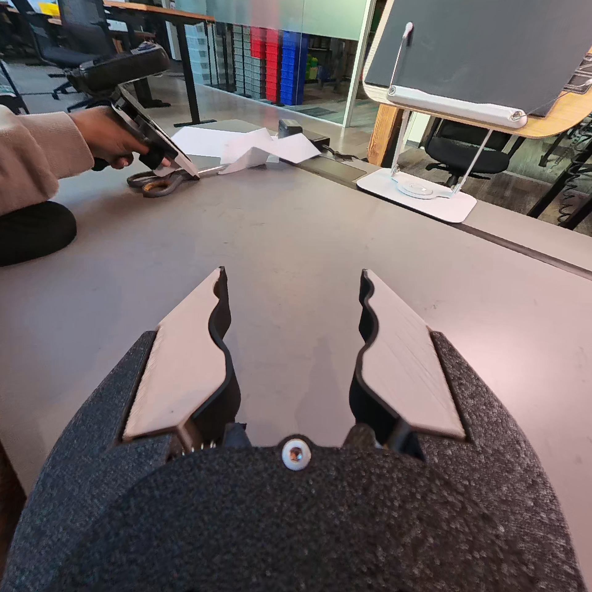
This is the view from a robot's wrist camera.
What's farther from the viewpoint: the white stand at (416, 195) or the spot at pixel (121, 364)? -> The white stand at (416, 195).
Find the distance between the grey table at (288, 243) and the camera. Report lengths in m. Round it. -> Around 0.37 metres.
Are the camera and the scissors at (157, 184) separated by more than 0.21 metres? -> Yes.
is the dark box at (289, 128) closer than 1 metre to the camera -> Yes.
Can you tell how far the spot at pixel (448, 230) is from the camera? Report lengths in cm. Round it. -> Around 44 centimetres.
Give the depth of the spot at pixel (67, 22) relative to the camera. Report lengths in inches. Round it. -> Around 99 inches.
